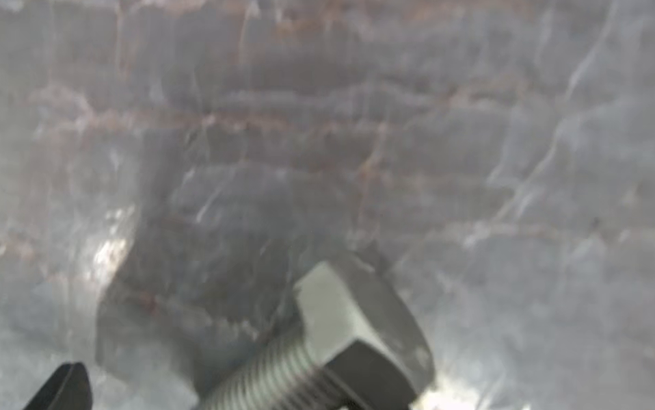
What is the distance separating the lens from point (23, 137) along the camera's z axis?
0.082 m

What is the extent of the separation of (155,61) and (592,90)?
7.8 centimetres

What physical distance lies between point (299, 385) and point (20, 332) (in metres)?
0.065

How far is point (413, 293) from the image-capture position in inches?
4.02

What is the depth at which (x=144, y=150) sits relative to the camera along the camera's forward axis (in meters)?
0.086

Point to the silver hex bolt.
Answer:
(309,376)

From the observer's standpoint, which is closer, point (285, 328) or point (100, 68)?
point (100, 68)

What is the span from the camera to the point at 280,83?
0.085m

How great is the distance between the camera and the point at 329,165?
0.092 meters

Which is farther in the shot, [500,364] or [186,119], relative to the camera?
[500,364]

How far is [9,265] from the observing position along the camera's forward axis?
0.091m

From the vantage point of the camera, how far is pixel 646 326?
0.357 ft

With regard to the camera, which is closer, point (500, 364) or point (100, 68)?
point (100, 68)

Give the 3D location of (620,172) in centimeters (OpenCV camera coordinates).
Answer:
(5.0, -0.7, 9.8)

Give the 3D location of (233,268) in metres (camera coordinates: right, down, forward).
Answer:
(-0.020, 0.012, 0.097)

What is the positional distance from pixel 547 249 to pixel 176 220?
0.071 m

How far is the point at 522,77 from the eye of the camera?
0.090 metres
